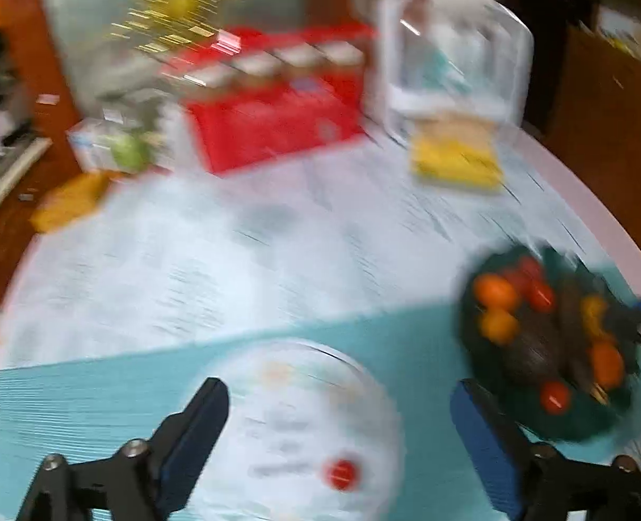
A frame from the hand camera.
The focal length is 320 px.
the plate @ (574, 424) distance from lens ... 0.200 meters
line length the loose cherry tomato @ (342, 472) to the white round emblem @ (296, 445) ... 0.053 meters
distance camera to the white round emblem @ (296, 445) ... 0.243 meters
